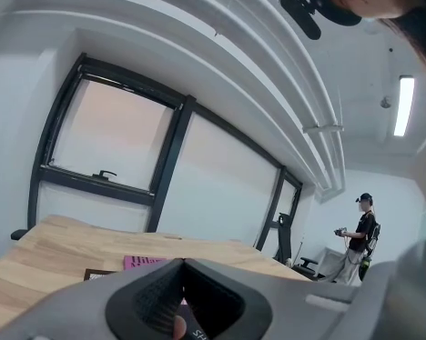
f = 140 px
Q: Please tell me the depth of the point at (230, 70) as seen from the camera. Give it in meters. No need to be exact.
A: I'd say 1.02 m.
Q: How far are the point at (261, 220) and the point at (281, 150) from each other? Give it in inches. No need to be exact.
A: Roughly 40 in in a straight line.
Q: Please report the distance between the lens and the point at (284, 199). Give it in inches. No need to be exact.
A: About 91 in.
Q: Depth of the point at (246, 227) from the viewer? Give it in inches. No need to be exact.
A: 68 in, roughly.
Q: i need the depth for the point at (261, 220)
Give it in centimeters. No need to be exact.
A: Somewhere near 195 cm.
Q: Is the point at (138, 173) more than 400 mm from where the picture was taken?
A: Yes.
